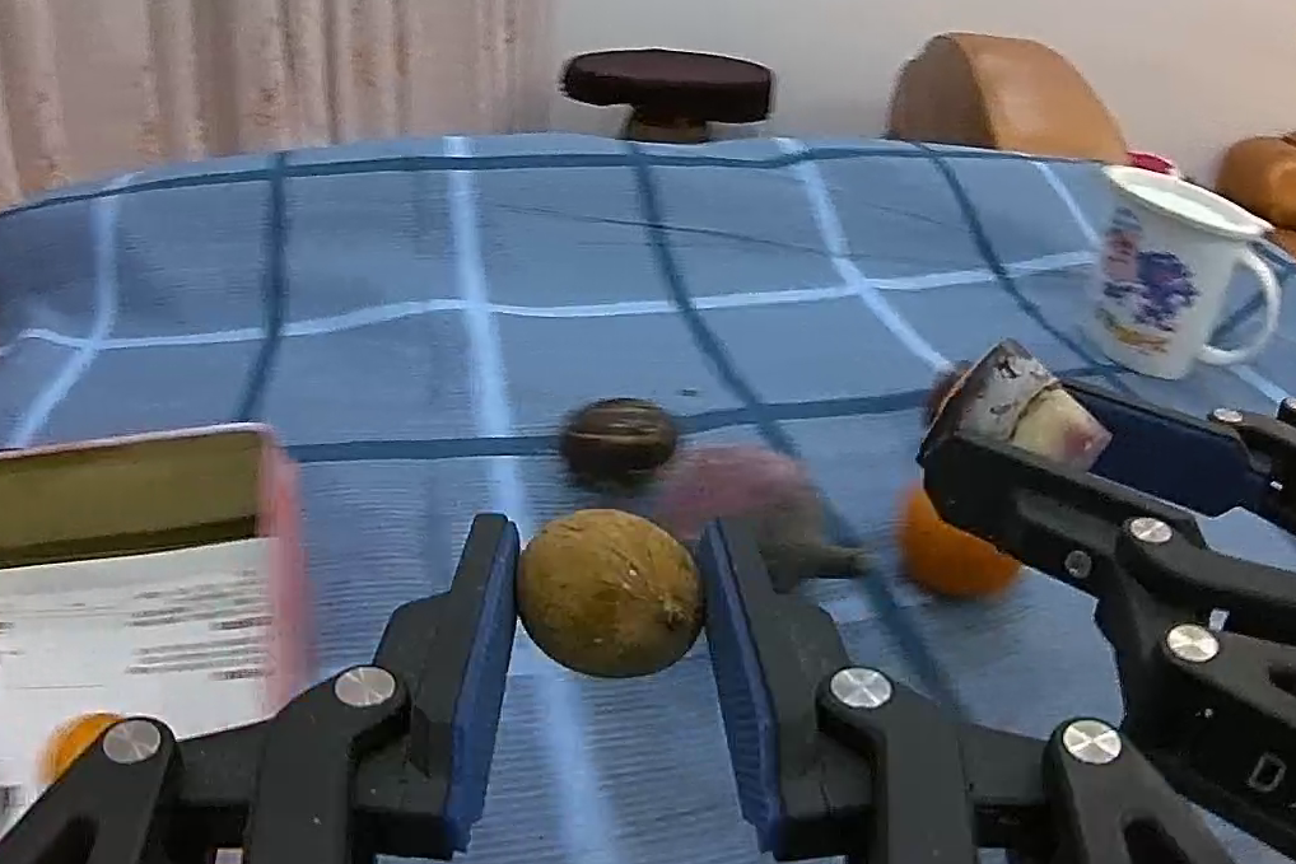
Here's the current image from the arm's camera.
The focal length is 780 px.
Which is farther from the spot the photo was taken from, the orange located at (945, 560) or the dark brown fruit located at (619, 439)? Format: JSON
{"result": "dark brown fruit"}
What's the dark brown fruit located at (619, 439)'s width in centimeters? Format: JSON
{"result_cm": 4.0}
